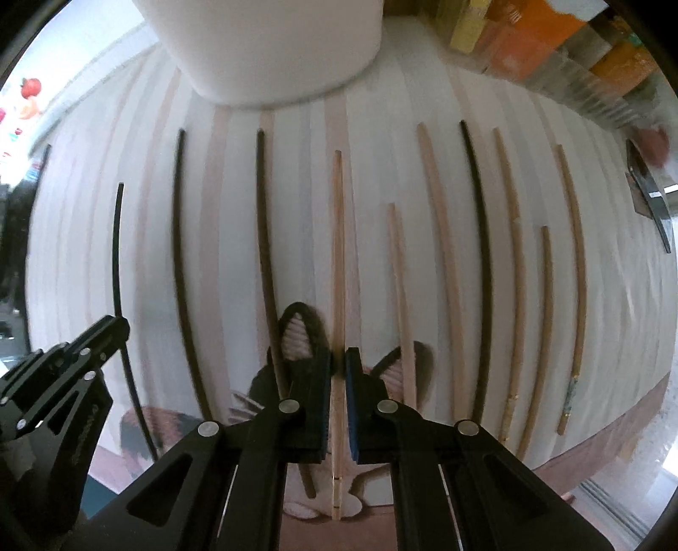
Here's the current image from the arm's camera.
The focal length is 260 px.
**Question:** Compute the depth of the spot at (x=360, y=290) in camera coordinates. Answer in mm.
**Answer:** Roughly 155 millimetres.

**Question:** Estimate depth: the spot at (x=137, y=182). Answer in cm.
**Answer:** Roughly 15.9 centimetres.

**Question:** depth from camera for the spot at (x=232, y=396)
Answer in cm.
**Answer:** Roughly 15.8 centimetres.

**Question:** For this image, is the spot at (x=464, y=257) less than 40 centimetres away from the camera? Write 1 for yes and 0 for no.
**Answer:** 1

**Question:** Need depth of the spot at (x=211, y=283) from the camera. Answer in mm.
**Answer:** Roughly 158 millimetres.

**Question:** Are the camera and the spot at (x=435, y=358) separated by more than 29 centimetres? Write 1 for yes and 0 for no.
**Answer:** 0

